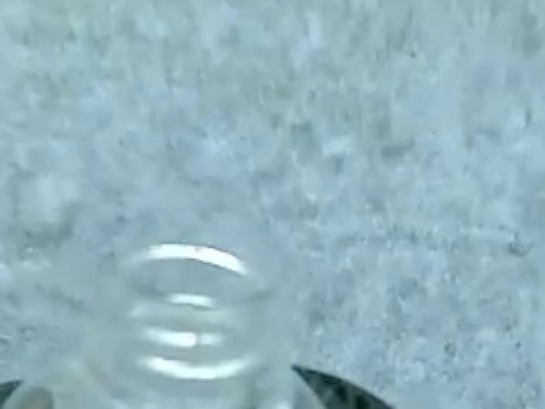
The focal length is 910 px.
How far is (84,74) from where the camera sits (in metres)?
0.20

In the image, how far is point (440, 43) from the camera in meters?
0.22

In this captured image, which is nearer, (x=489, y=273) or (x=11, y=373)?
(x=11, y=373)

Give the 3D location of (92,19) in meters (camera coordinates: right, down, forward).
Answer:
(-0.040, -0.041, 0.201)

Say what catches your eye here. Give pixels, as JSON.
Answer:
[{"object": "open-necked bottle", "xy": [173, 344]}]

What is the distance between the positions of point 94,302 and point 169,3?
69 millimetres

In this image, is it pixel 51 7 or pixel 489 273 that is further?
pixel 489 273

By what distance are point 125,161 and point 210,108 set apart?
2.3cm

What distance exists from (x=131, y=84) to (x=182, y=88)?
0.01 metres

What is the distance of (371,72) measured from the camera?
21.5 cm

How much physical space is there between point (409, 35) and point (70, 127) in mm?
81

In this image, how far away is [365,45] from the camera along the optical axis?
8.43 inches

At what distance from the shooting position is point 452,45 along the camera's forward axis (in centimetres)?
21.8

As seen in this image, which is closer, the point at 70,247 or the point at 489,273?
the point at 70,247

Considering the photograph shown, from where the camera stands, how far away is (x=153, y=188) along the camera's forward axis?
0.21m

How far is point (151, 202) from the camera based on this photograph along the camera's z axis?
20.6 centimetres

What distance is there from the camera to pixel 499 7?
22.0 centimetres

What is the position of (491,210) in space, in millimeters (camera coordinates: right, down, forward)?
(52, 2, 223)
